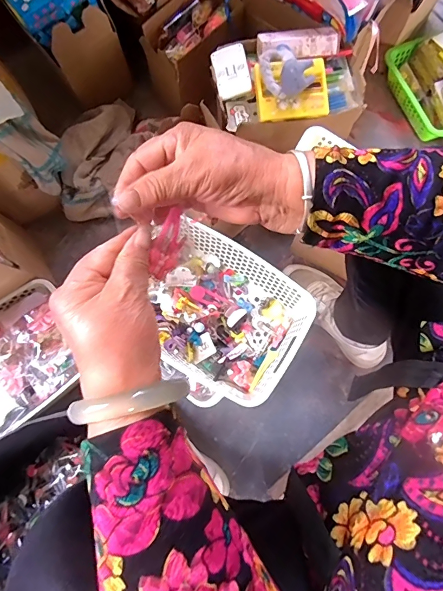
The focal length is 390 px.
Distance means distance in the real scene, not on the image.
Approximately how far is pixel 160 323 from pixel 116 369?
0.410m

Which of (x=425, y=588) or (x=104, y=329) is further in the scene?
(x=104, y=329)

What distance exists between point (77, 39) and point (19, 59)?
290mm

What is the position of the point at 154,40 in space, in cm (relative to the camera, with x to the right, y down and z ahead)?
(-13.0, -49.2, 73.6)

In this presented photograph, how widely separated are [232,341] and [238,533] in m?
0.417

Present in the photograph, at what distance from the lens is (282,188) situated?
10.59 inches

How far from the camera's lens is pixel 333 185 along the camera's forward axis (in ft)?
0.859

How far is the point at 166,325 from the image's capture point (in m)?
0.642

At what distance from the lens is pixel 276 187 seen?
10.53 inches

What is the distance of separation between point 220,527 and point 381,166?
25.6cm

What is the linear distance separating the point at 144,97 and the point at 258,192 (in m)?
0.757

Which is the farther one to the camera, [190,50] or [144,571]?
[190,50]

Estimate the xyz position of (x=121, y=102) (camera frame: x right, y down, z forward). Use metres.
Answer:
(-0.224, -0.434, 0.867)

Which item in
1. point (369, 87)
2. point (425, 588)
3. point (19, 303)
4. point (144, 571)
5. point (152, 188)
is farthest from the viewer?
point (369, 87)

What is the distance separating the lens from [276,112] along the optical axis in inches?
23.97

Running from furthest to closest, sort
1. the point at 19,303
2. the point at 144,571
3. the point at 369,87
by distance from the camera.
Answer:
1. the point at 369,87
2. the point at 19,303
3. the point at 144,571

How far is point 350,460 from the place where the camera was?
0.353 meters

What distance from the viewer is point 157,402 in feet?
0.801

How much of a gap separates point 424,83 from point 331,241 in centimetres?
79.5

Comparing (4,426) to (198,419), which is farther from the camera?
(198,419)

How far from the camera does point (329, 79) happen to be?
2.099 feet

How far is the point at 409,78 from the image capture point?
86.3 cm

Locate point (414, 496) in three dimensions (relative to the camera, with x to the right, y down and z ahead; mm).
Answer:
(106, 109, 219)
